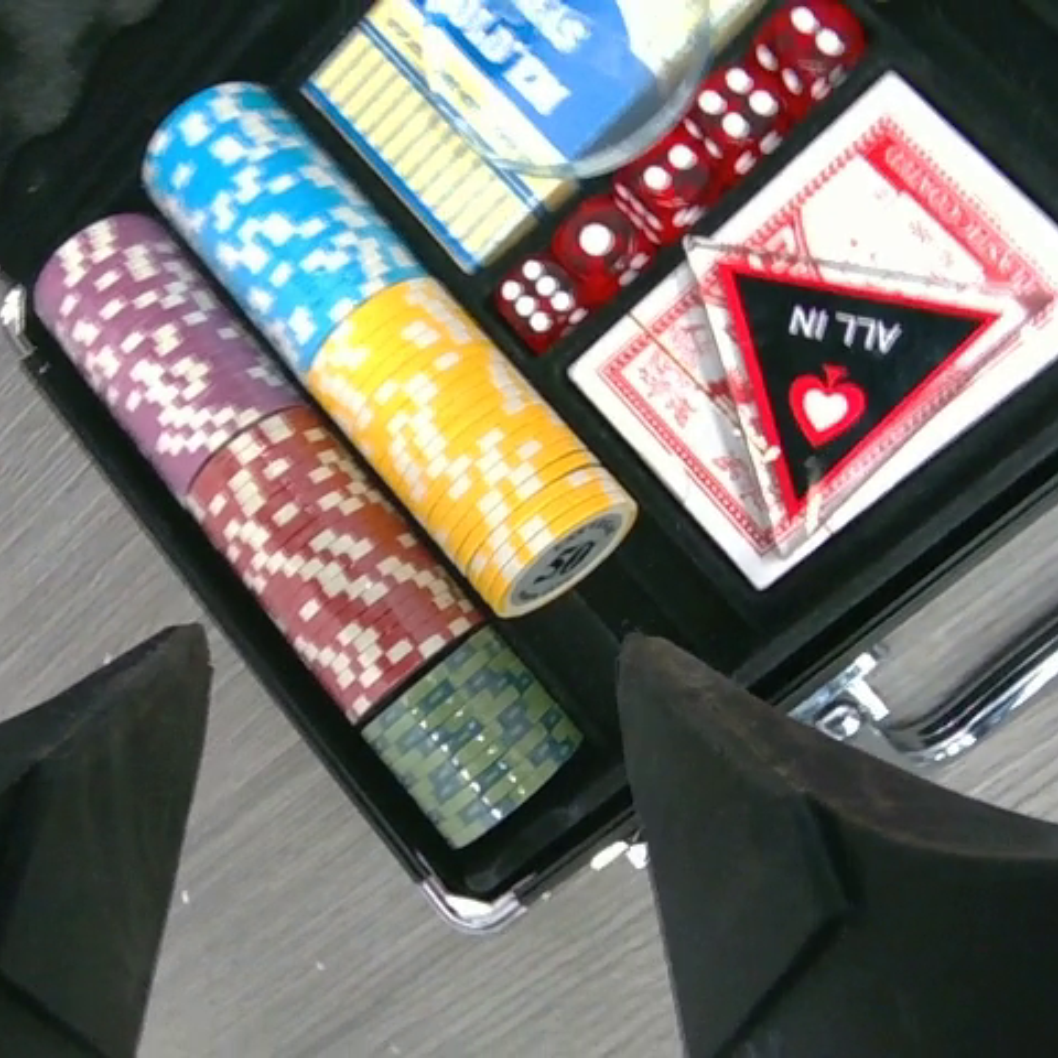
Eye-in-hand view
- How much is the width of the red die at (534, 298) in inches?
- 0.7 in
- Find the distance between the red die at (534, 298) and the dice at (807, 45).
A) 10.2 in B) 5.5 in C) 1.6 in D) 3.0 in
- D) 3.0 in
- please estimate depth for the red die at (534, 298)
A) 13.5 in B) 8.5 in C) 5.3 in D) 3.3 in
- B) 8.5 in
